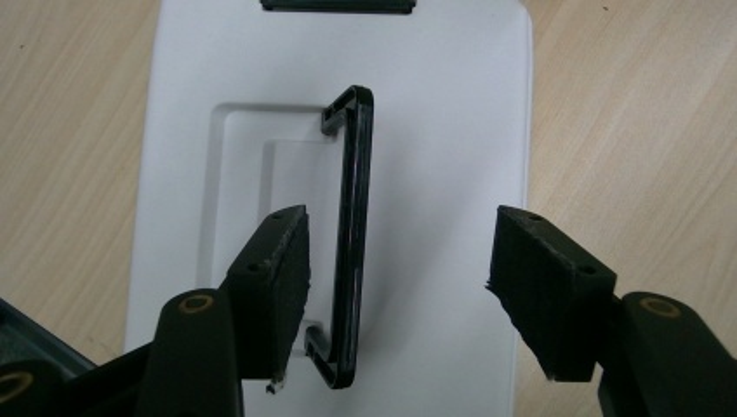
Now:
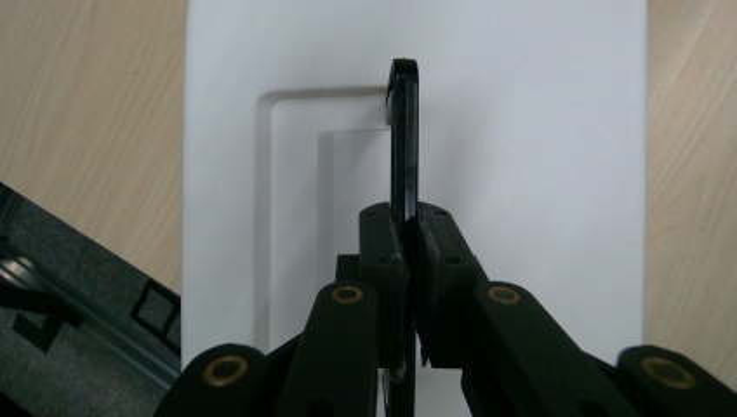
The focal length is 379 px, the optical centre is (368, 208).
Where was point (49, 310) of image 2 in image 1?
out of view
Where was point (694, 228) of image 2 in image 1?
[701, 299]
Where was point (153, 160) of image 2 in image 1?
[40, 164]
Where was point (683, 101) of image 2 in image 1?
[698, 145]
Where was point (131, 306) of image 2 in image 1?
hidden
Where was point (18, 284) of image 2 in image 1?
out of view
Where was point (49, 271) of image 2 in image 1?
out of view
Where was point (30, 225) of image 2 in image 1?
out of view
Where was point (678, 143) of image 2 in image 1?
[689, 195]
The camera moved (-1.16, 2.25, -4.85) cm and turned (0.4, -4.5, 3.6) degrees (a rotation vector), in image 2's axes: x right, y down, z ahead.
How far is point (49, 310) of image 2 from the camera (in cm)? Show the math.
Match in image 1: out of view, so can't triangulate
Depth by eye ≈ 101.5 cm
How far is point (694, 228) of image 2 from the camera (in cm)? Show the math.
Match in image 1: (701, 299)
Lens distortion: small
Without the rotation = (701, 299) rotated by (-0.4, 4.5, -3.6) degrees = (764, 285)
Parallax in x = 764 − 694 = 70 px
Pixels from centre = 764 − 368 = 396 px
Depth = (focal length × move right − pixels from centre × move ahead) / parallax = (379 × (-1.16) − 396 × (-4.85)) / 70 = (-439.64 − (-1920.6)) / 70 = 1480.96 / 70 = 21.2 cm
